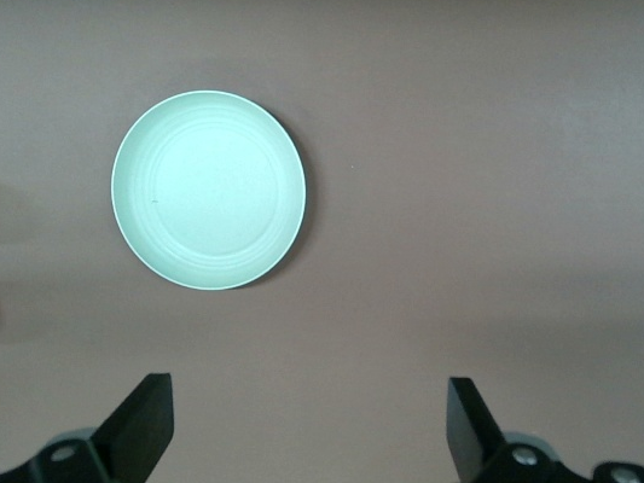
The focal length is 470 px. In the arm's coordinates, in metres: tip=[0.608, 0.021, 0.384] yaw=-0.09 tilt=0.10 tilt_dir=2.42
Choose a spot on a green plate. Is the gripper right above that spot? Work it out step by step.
Green plate: pixel (208, 190)
Where the gripper would land: (360, 248)
Error right in the picture ~ -0.177 m
Error up in the picture ~ 0.070 m
Picture right, in the arm's axes = (cos(yaw), sin(yaw)) = (cos(-0.09), sin(-0.09)) = (0.996, -0.090)
Picture up, in the arm's axes = (-sin(yaw), cos(yaw)) = (0.090, 0.996)
Move = error right * picture right + error up * picture up = -0.177 * (0.996, -0.090) + 0.070 * (0.090, 0.996) = (-0.170, 0.086) m
New position = tip + move = (0.608, 0.021) + (-0.170, 0.086) = (0.438, 0.107) m
Length of the move = sqrt((-0.170)**2 + 0.086**2) = 0.191 m
Lined up (within 0.02 m)? 0.191 >= 0.02, so no
